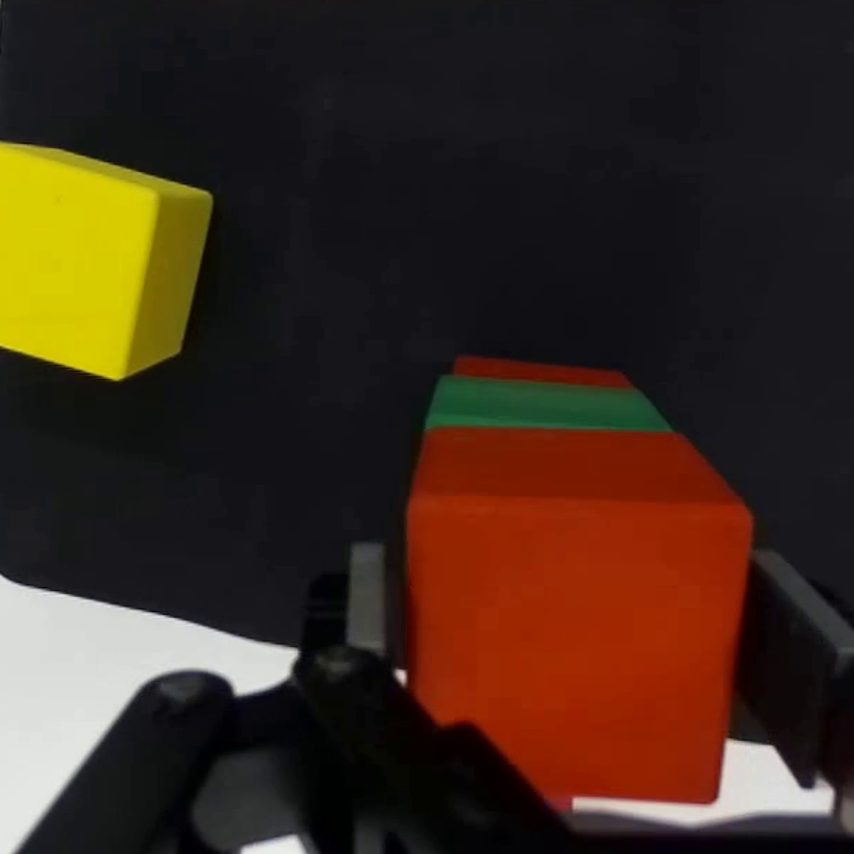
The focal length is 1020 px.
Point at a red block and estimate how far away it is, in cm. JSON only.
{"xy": [576, 529], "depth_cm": 15.1}
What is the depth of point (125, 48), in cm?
28.9
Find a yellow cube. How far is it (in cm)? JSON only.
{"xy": [80, 228], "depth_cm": 25.1}
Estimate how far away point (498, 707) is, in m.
0.16
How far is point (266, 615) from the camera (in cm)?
33.3
